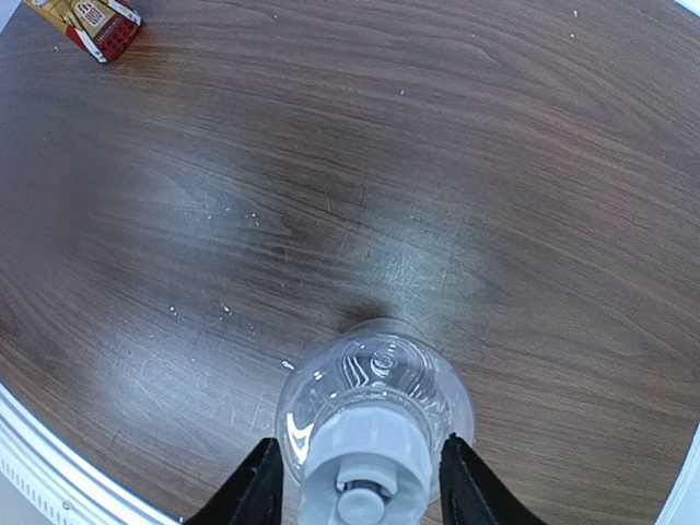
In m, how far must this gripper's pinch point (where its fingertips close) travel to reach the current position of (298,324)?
0.169

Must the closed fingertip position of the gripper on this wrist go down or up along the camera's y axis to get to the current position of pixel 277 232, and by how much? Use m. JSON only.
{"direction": "up", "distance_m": 0.075}

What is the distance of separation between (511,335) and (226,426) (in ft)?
0.718

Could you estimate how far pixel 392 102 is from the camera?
26.9 centimetres

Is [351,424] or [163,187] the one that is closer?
[351,424]

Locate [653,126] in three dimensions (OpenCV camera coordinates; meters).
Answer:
(0.273, -0.122, 0.247)

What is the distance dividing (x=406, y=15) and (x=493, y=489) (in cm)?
34.2

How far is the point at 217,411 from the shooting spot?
0.829 ft

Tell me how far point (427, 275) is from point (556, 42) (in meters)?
0.249

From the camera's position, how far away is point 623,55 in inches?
10.14

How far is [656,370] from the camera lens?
22.4 cm

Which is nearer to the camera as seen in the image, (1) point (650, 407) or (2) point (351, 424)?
(2) point (351, 424)

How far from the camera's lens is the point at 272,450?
0.084 m

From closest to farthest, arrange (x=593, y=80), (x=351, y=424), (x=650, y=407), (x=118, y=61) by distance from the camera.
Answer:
1. (x=351, y=424)
2. (x=650, y=407)
3. (x=593, y=80)
4. (x=118, y=61)

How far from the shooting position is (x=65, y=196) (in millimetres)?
291

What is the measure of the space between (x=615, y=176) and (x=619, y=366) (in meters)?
0.152

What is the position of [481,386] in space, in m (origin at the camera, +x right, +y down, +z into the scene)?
(0.088, 0.088, 0.239)

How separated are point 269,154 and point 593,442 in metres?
0.339

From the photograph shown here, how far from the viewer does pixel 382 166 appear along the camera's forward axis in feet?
0.864

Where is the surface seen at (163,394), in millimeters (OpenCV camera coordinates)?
(-154, 107, 258)

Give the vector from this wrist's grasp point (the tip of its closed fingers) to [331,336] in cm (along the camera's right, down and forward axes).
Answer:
(-1.8, -0.2, 16.0)

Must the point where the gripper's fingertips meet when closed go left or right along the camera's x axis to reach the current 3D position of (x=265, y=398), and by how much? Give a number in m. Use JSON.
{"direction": "left", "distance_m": 0.067}

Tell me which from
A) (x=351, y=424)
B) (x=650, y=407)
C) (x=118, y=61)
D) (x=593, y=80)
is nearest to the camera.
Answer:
(x=351, y=424)

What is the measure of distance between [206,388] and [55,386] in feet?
0.609

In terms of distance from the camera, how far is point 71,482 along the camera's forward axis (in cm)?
25.5

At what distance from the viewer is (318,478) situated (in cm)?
7.0

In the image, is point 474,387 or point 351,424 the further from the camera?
point 474,387
